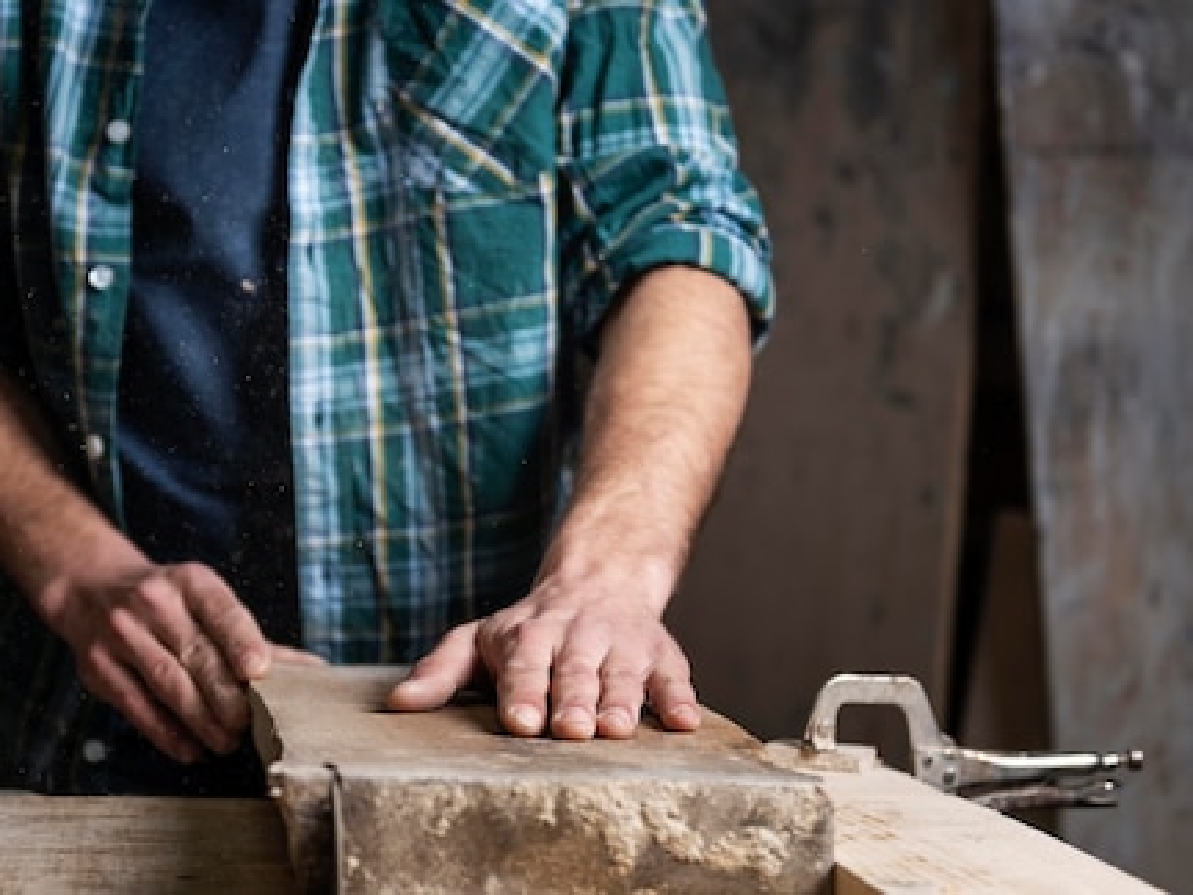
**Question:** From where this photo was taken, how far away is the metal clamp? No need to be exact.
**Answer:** That's 1.9m.

